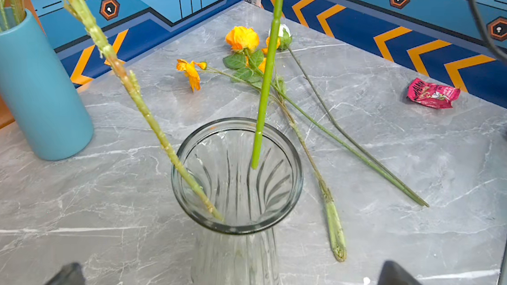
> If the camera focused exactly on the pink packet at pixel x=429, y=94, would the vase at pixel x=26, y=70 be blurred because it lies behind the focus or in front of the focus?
in front of the focus
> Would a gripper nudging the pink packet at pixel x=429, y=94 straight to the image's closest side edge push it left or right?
right
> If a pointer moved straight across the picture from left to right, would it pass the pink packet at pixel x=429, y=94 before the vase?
no
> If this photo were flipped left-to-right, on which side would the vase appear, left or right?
right
